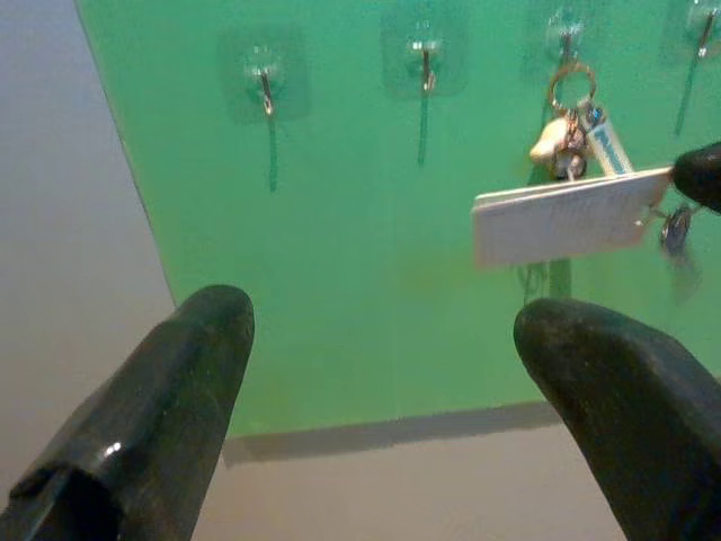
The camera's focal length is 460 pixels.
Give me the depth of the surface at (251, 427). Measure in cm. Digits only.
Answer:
41.2
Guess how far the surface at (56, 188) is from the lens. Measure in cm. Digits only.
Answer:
30.2
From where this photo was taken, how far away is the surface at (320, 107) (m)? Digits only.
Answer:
0.293
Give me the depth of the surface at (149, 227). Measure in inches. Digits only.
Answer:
12.6
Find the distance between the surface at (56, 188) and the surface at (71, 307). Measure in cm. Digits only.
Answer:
9.5
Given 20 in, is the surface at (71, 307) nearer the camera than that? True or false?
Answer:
true
